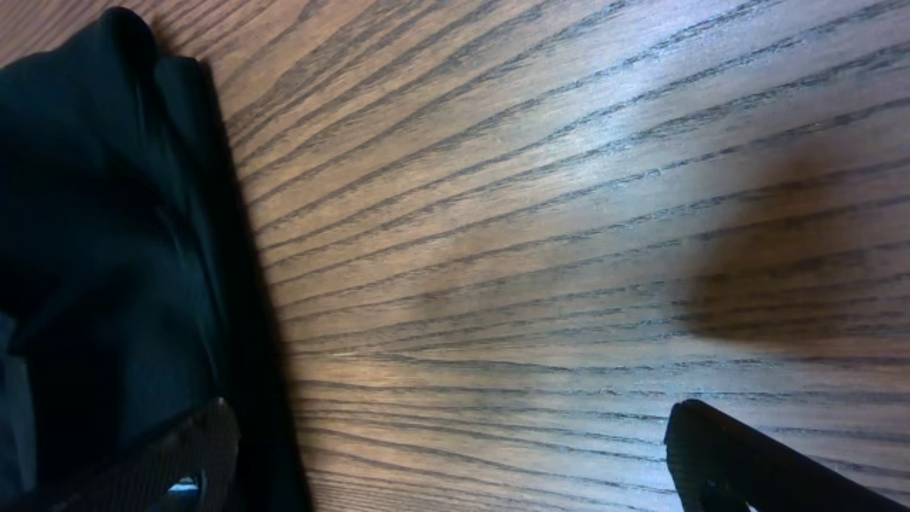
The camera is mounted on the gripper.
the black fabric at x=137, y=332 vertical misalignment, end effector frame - Down by 2.0 inches
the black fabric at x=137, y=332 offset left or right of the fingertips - Left by 5.8 inches
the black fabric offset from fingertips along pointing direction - 4.1 inches
